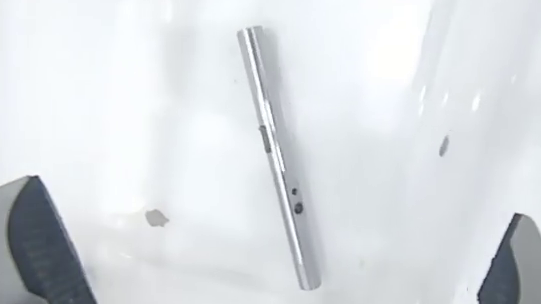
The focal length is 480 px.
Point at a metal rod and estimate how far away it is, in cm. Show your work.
Position in the image: (275, 138)
Opposite edges: (248, 27), (313, 289)
Size in pixels = sqrt((313 - 248)^2 + (289 - 27)^2) = 270 px
Actual size ≈ 15.4 cm
Depth = focal length * actual size / size in pixels = 480 * 15.4 / 270 = 27.4 cm
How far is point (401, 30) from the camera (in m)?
0.249
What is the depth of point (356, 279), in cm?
28.7
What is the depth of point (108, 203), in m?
0.295
